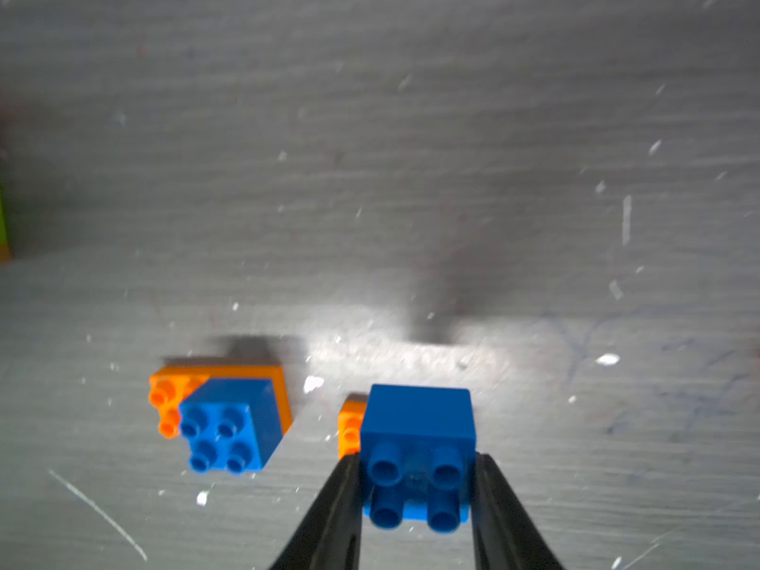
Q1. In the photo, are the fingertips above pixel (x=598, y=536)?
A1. yes

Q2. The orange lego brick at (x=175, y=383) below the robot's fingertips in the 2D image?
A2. no

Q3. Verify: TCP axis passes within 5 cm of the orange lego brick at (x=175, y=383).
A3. no

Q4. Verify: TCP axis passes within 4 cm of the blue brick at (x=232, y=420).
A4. no

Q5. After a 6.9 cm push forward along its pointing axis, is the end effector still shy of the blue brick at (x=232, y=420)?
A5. no

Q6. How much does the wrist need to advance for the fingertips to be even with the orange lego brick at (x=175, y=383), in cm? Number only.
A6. 5.3

